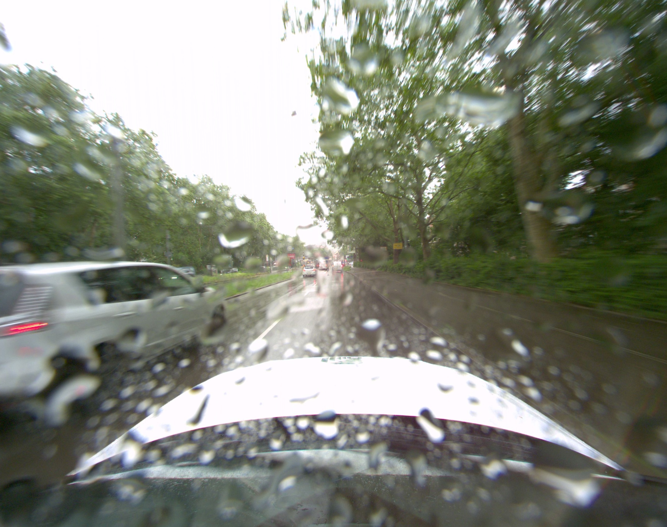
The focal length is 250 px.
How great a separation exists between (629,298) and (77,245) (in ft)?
137

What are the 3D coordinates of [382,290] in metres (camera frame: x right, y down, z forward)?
(2.31, 1.44, 13.00)

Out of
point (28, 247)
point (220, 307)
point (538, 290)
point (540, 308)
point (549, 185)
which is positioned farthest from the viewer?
point (28, 247)

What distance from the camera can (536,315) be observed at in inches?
227

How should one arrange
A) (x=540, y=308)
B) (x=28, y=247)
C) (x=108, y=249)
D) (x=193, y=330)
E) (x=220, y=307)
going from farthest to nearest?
(x=108, y=249), (x=28, y=247), (x=540, y=308), (x=220, y=307), (x=193, y=330)

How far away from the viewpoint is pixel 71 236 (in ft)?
91.5

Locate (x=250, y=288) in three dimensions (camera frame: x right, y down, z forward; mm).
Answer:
(-5455, 1618, 15546)

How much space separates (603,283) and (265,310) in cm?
918

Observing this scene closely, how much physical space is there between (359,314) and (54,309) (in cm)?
618

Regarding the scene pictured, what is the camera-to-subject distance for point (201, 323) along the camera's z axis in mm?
4720

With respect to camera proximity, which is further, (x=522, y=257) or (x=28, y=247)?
(x=28, y=247)

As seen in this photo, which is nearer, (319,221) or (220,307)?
(220,307)

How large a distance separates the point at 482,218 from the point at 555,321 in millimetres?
25969

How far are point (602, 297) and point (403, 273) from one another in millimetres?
18741

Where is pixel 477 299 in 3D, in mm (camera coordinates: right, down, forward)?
(4647, 1233, 8293)

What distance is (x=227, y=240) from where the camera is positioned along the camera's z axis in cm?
7576

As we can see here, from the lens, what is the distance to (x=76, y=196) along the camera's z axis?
17363 millimetres

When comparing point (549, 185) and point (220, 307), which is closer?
point (220, 307)

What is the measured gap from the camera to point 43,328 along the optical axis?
2.30 m

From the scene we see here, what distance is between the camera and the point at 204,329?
15.6 feet

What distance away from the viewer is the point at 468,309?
275 inches

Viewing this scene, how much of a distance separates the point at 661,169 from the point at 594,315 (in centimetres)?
469

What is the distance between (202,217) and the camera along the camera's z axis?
4875cm
